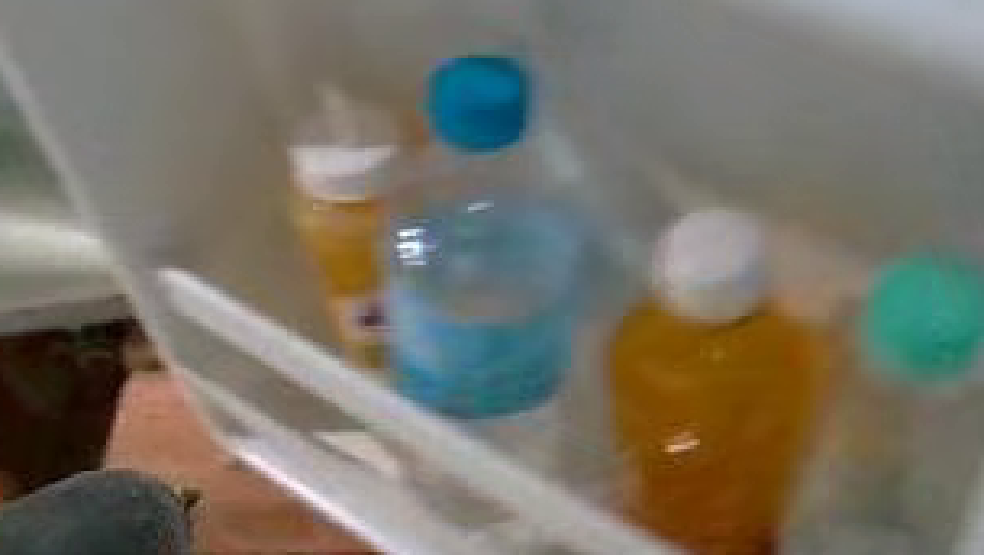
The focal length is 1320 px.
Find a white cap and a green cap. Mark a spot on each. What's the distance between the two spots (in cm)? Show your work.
White cap: pixel (711, 266), depth ~ 35.9 cm
Green cap: pixel (930, 314), depth ~ 32.4 cm
Gap across the image ~ 5.2 cm
Depth gap = 35.9 - 32.4 = 3.5 cm
Distance = sqrt(gap across the image**2 + depth gap**2) = sqrt(5.2**2 + 3.5**2) = 6.3 cm
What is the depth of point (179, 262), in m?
0.486
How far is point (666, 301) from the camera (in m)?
0.378
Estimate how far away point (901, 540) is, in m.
0.386
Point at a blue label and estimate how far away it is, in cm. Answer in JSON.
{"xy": [479, 359], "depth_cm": 42.4}
